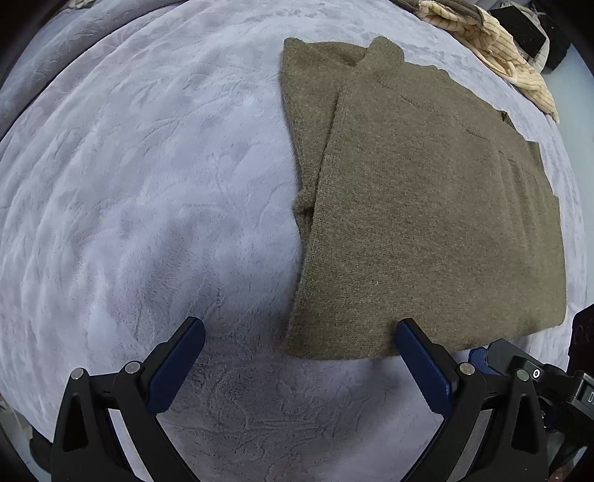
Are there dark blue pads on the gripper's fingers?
Yes, there are

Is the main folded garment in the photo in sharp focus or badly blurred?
Fairly sharp focus

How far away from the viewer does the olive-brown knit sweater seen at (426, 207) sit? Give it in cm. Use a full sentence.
The camera sees the olive-brown knit sweater seen at (426, 207) at a depth of 12.9 cm.

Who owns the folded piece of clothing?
The photo can't show who owns it, so I can't tell.

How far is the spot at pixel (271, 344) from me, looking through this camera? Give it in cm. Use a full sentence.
From the viewpoint of this photo, the spot at pixel (271, 344) is 11.2 cm away.

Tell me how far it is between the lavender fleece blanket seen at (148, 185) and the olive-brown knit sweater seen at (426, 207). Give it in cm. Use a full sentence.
The estimated distance from the olive-brown knit sweater seen at (426, 207) to the lavender fleece blanket seen at (148, 185) is 17.6 cm.

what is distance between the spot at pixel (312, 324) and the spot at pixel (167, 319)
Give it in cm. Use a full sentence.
The 3D distance between the spot at pixel (312, 324) and the spot at pixel (167, 319) comes to 7.9 cm.

